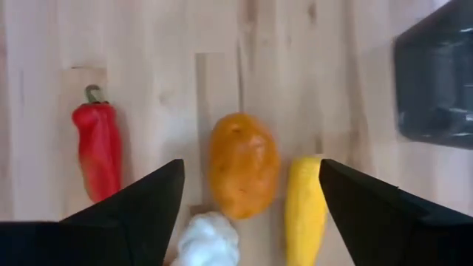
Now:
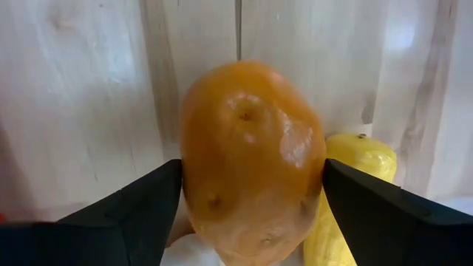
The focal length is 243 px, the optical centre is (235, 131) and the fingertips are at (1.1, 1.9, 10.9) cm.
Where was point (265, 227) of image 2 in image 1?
[241, 181]
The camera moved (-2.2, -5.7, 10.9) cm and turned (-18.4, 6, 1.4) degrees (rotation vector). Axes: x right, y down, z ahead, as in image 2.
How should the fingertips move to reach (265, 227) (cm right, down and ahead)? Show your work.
Match in image 1: (241, 181)
Lens distortion: small
With the camera's turn undone = (241, 181) rotated by (18.4, -6, -1.4) degrees = (216, 102)
Parallax in y = 102 − 227 = -125 px
Pixels from centre = 102 − 131 = -29 px
Depth = (focal length × move down − pixels from centre × move ahead) / parallax = (243 × (-5.7) − (-29) × 10.9) / (-125) = (-1385.1 − (-316.1)) / (-125) = -1069 / (-125) = 8.6 cm
Right of the camera = (x − centre x) × depth / focal length = (265 − 235) × 8.6 / 243 = 1.1 cm
Down from the camera = (y − centre y) × depth / focal length = (227 − 131) × 8.6 / 243 = 3.4 cm
Offset = (right, down, depth) − fingertips = (1.1, 3.4, 8.6) − (1.1, 1.9, 10.9) = (0.0, 1.5, -2.3) cm
Between the fingers? maybe
